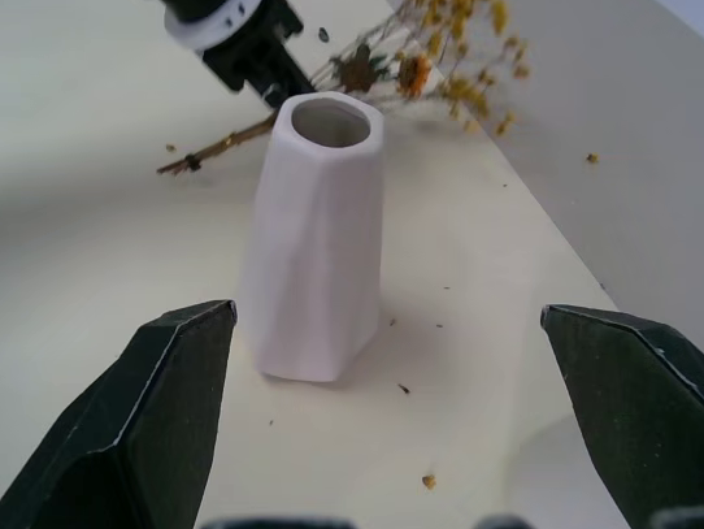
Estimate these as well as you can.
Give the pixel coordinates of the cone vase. (x=316, y=260)
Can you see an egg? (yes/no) No
